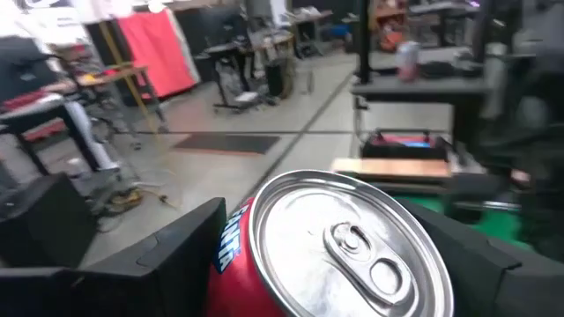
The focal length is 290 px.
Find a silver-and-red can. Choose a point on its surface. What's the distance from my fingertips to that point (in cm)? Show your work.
Where the fingertips would meet: at (311, 211), depth ≈ 11.0 cm
Silver-and-red can: at (328, 254), depth ≈ 7.9 cm
Forward = object depth - fingertip depth = 7.9 - 11.0 = -3.1 cm
Right of the fingertips ≈ 0.2 cm
Down from the fingertips ≈ 0.7 cm
Distance = √(forward² + right² + down²) = √((-3.1)² + 0.2² + 0.7²) = 3.2 cm
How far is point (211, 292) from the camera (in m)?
0.082
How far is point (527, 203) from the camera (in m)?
0.248
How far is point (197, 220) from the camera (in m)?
0.083
